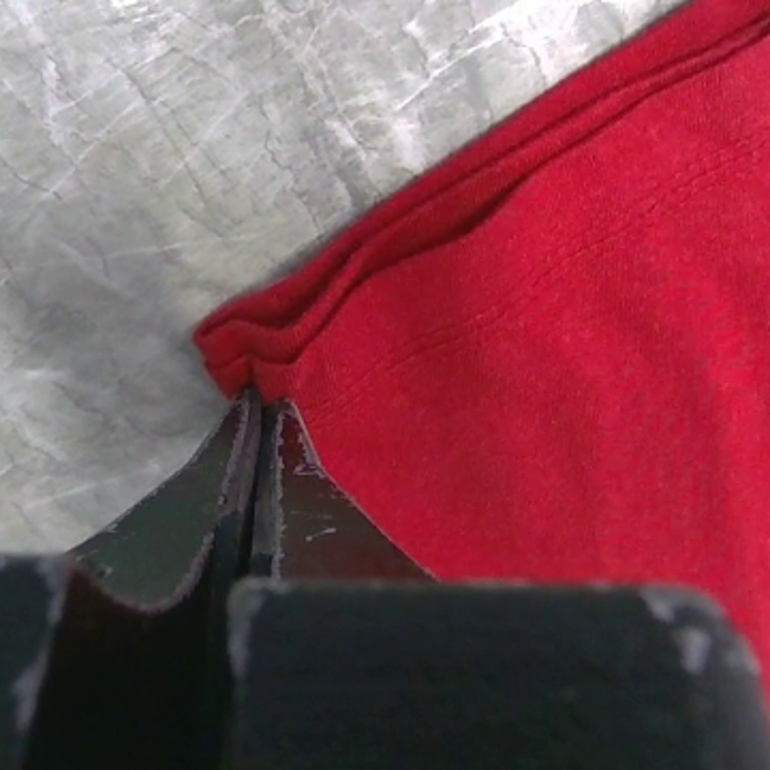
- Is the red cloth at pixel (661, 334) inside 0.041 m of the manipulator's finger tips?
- no
